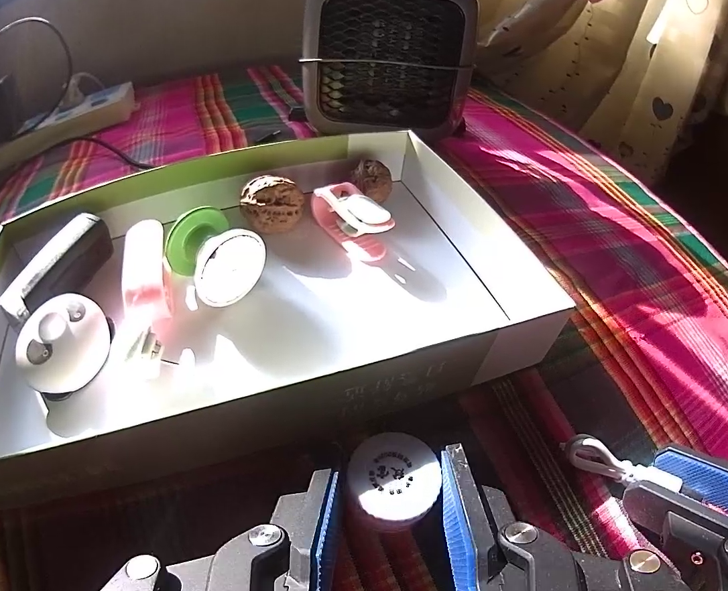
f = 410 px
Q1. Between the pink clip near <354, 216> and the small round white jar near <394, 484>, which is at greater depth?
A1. the pink clip

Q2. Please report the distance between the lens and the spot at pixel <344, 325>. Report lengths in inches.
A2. approx. 6.5 inches

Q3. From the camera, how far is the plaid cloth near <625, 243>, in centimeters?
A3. approx. 23.7 centimeters

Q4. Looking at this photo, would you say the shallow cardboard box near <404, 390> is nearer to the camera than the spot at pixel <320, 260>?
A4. yes

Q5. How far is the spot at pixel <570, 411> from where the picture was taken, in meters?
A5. approx. 0.146 meters

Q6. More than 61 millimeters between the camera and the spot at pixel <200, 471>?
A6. yes

